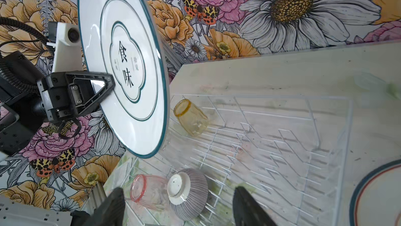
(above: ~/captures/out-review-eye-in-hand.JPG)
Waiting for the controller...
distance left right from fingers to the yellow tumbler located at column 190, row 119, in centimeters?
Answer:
right by 4.0 cm
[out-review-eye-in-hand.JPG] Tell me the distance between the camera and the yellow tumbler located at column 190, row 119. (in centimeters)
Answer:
50.5 cm
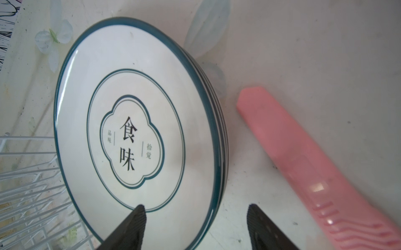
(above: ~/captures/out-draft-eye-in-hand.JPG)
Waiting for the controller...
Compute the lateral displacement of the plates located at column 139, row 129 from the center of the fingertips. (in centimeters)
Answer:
left by 5.2 cm
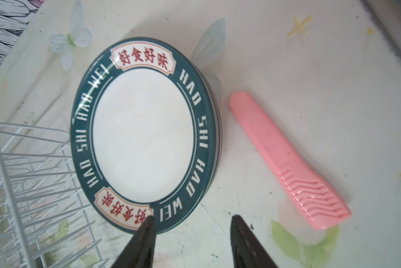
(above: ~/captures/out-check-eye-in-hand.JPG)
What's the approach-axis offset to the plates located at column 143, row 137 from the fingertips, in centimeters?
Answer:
12.2 cm
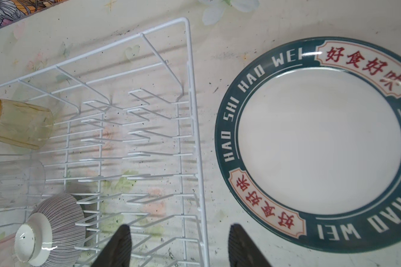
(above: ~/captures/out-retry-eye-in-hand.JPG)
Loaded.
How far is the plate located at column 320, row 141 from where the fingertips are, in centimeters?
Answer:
20.4 cm
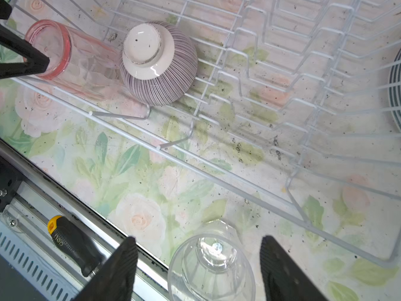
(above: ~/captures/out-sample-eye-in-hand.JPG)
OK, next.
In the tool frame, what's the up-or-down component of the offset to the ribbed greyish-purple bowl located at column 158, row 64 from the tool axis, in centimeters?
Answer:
up by 4.9 cm
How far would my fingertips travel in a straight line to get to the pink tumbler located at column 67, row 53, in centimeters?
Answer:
23.3 cm
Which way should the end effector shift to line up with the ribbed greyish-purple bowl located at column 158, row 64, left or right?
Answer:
left
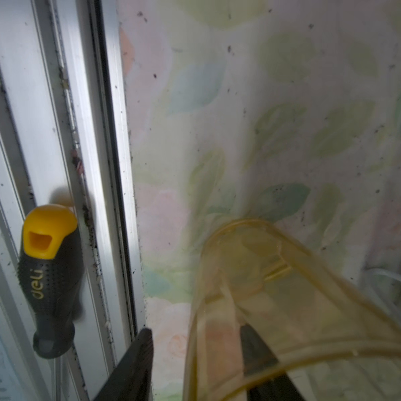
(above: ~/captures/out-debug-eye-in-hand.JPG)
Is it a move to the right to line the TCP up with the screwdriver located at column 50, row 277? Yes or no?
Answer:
no
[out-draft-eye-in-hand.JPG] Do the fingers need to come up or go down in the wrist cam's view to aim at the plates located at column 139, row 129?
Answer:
up
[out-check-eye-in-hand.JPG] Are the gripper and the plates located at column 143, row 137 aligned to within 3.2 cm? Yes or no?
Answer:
no
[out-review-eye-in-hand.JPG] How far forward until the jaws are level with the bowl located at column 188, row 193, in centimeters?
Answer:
19.2 cm
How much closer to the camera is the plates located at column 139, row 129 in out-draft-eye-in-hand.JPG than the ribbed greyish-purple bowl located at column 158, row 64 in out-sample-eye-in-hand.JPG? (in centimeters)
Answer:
10.8 cm
